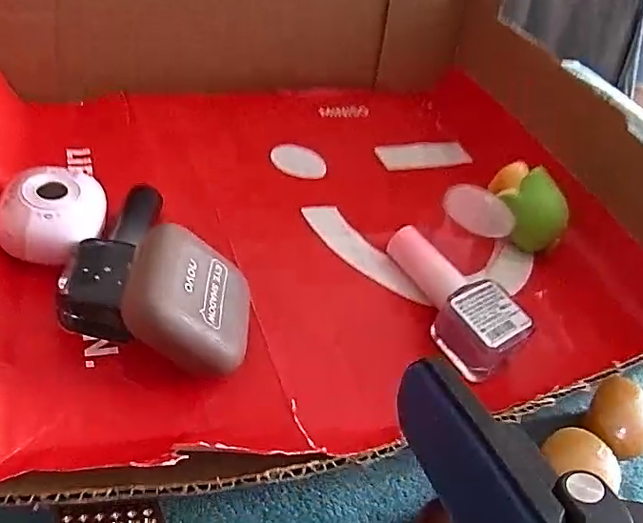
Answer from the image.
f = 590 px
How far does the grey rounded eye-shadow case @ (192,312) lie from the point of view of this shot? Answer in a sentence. By my estimate, the grey rounded eye-shadow case @ (192,312) is 19.2 cm from the camera.
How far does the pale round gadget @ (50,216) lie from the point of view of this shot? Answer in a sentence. By my estimate, the pale round gadget @ (50,216) is 21.5 cm from the camera.
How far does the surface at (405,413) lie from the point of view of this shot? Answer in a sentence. By my estimate, the surface at (405,413) is 11.9 cm from the camera.
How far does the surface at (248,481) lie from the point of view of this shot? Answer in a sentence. By my estimate, the surface at (248,481) is 14.3 cm from the camera.
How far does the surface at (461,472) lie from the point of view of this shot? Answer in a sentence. By my estimate, the surface at (461,472) is 9.5 cm from the camera.
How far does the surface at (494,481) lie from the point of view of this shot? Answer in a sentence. By my estimate, the surface at (494,481) is 8.5 cm from the camera.
